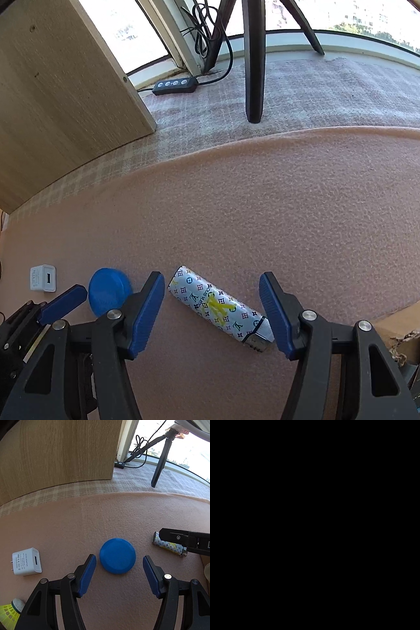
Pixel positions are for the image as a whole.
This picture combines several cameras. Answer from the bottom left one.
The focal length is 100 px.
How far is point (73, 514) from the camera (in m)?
0.155
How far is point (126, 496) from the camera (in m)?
0.199
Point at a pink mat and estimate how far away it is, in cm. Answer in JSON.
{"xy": [70, 520], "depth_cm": 15.0}
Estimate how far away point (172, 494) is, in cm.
24.5
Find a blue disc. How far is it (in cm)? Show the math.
Pixel: (118, 556)
Endpoints: (103, 544), (131, 568)
Span in the image = √((131 - 103)² + (568 - 544)²) = 37 px
Physical span ≈ 5.0 cm
Depth = focal length · physical span / span in the image = 100 · 5.0 / 37 = 13.5 cm
